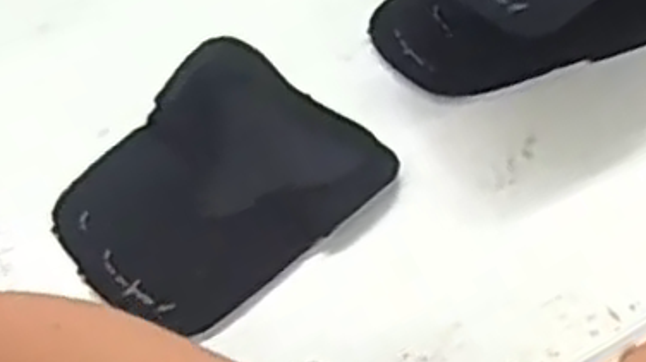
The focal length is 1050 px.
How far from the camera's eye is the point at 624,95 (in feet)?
1.655

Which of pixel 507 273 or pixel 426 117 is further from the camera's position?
pixel 426 117

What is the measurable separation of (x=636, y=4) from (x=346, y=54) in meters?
0.143

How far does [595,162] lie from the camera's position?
1.585 feet

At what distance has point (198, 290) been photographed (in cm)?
44.5

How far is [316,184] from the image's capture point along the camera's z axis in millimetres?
463

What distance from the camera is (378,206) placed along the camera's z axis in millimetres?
465

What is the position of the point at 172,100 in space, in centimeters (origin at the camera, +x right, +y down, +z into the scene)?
(-6.9, -3.7, 49.7)

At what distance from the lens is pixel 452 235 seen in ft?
1.497

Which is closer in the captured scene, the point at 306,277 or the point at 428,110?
the point at 306,277

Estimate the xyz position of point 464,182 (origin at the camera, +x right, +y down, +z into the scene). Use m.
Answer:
(0.064, 0.001, 0.473)

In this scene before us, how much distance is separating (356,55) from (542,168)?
110 mm

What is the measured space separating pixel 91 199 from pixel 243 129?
0.072 metres

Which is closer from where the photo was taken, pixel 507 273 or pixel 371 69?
pixel 507 273

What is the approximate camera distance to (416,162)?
0.478 m

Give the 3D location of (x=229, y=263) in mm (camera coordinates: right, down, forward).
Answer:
(-39, 35, 449)

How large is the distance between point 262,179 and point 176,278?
0.057 metres

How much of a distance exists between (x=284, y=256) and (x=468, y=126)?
0.363ft

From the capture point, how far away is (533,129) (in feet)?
1.616

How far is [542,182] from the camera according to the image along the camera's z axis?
1.565 feet
